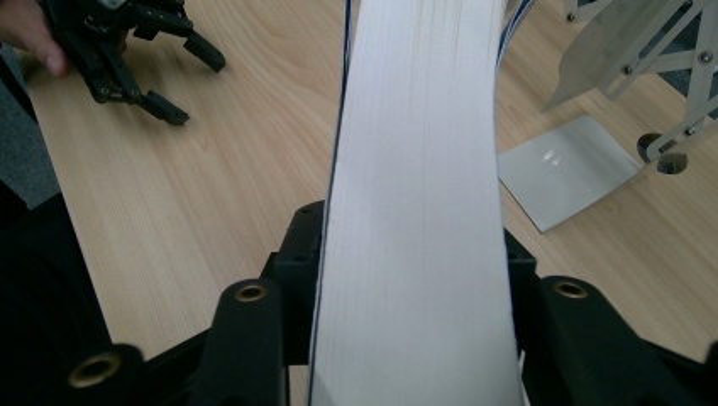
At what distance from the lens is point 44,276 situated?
1.096 ft

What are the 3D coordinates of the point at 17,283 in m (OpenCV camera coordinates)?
(-0.293, 0.070, 0.315)

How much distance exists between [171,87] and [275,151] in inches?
5.31

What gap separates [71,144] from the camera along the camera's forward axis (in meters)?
0.340

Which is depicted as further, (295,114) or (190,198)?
(295,114)

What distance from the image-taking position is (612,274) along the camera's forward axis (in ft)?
1.025

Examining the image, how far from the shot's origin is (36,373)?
0.918ft

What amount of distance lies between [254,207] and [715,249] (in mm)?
412

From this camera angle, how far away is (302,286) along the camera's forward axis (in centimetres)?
7.5

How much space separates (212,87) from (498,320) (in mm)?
381

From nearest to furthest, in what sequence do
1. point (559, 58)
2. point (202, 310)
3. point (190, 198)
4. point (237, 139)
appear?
point (202, 310), point (190, 198), point (237, 139), point (559, 58)

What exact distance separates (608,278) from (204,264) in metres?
0.339

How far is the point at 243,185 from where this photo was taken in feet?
1.082

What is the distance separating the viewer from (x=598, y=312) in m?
0.063

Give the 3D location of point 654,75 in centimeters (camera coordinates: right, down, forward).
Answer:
(33.7, -14.5, 41.6)

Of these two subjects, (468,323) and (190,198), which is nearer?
(468,323)

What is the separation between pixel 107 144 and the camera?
1.120 feet

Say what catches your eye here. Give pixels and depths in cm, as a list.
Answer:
- white page block [419, 195]: 7.8 cm
